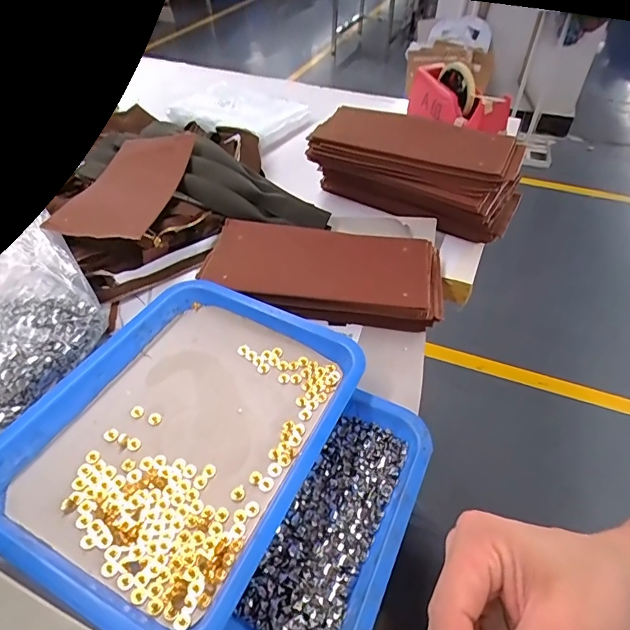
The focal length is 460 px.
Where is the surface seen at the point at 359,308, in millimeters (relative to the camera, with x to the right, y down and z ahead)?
(48, -7, 503)

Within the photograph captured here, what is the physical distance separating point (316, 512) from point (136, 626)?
0.495 ft

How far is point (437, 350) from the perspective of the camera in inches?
54.17

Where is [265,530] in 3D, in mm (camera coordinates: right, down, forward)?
(-34, 150, 323)

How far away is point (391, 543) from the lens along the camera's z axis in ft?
1.136

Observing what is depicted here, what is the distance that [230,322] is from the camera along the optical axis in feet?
1.560

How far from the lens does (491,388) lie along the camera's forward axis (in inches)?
52.00

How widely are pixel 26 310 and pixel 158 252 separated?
159 mm

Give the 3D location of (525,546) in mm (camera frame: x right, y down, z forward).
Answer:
(103, 113, 227)

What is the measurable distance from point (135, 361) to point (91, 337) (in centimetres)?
6.3

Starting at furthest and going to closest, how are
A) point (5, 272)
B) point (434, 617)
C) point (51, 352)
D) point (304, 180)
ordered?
point (304, 180)
point (5, 272)
point (51, 352)
point (434, 617)

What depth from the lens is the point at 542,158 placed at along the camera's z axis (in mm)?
2243

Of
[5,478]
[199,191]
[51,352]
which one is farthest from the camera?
[199,191]

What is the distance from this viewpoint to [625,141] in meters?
2.369

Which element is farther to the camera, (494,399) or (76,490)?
(494,399)

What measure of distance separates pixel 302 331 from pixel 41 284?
27.7cm

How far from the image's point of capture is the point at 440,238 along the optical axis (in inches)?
24.76

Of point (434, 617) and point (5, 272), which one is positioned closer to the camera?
point (434, 617)

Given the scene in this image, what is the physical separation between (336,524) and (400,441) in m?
0.093

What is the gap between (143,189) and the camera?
0.581 m

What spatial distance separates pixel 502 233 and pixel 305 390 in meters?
0.341

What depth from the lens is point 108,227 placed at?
20.30 inches

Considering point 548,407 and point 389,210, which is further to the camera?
point 548,407
